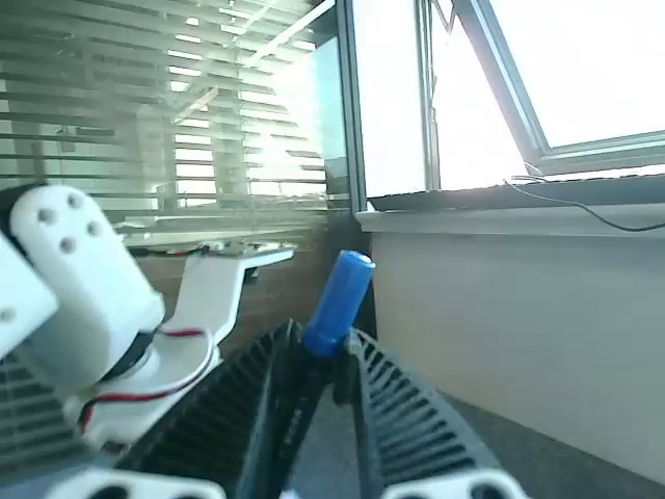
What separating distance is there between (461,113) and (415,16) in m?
0.172

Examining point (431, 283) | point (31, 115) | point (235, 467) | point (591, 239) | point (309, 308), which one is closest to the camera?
point (235, 467)

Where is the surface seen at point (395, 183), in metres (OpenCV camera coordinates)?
(0.081, -0.107, 0.754)

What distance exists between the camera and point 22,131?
0.536 m

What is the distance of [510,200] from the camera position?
20.56 inches

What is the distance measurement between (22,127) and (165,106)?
0.163 m

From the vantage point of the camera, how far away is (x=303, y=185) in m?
0.722

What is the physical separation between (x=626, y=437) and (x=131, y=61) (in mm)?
701

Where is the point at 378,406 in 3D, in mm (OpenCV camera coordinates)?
(7, 32, 95)

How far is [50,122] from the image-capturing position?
549mm

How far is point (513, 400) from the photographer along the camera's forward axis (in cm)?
57.5

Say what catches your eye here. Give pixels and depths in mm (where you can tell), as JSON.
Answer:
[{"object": "window wall", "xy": [499, 261]}, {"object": "blue pen", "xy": [335, 296], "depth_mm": 118}]

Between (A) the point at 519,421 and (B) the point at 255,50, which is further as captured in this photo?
(B) the point at 255,50

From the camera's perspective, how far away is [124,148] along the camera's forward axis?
0.591m

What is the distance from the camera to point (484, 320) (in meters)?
0.592

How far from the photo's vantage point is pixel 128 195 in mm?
598

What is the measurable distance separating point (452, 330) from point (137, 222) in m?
0.439

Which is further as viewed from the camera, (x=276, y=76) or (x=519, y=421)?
(x=276, y=76)
